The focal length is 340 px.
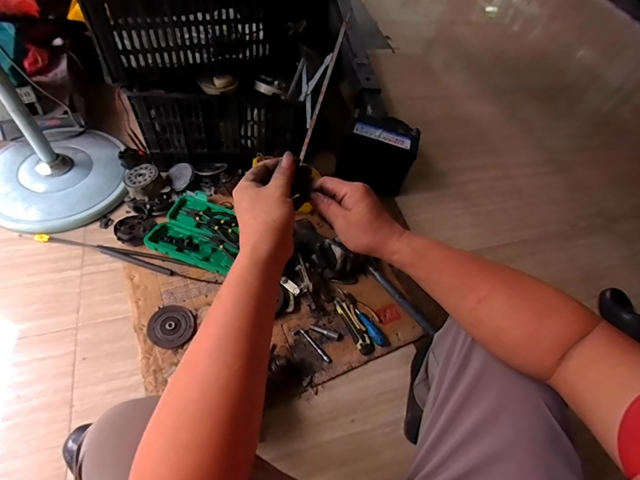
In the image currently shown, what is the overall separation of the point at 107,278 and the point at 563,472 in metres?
0.98

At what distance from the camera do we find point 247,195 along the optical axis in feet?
1.16

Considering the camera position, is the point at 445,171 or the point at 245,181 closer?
the point at 245,181

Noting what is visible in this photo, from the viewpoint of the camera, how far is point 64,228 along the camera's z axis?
946mm

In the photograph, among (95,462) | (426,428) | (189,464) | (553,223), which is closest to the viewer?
(189,464)

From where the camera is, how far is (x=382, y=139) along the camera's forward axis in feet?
3.45

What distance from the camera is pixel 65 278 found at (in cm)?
87.4

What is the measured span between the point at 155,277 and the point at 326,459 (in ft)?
1.99

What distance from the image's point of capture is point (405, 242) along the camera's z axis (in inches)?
15.32

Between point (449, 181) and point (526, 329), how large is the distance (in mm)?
1143

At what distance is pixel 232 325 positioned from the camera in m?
0.30

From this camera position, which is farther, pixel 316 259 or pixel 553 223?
pixel 553 223

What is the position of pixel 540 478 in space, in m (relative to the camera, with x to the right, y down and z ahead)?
(0.254, 0.275, 0.394)

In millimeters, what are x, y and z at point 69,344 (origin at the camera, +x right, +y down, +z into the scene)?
(-579, 242, 791)

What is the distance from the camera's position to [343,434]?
2.534ft

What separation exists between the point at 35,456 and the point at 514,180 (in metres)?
1.70

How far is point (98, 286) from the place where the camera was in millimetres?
877

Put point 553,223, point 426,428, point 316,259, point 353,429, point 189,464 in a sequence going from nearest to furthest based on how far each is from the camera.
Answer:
point 189,464, point 426,428, point 353,429, point 316,259, point 553,223

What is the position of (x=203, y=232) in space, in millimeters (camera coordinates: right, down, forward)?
(-336, -21, 982)

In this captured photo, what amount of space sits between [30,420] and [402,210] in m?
1.12

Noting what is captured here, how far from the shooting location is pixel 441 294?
39.7 cm

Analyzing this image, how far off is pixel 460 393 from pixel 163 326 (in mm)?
682

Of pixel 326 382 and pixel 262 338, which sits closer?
pixel 262 338
